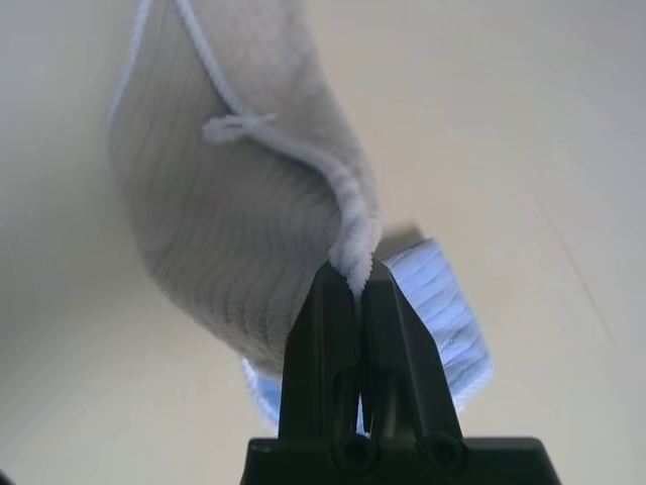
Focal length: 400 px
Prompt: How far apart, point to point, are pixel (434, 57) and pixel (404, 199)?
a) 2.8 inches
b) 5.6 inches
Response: b

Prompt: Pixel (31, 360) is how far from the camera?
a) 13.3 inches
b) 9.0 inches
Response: b

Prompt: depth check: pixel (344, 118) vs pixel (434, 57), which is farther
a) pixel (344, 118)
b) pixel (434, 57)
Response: b

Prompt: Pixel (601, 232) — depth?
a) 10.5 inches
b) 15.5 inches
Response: b

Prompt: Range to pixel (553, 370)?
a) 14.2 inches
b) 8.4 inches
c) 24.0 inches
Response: a

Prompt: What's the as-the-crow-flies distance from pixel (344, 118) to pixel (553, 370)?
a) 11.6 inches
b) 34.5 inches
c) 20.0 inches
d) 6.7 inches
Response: a

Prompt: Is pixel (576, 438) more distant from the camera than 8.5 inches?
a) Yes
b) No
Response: a

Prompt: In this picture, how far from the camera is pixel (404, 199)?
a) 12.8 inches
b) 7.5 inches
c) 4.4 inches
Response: a

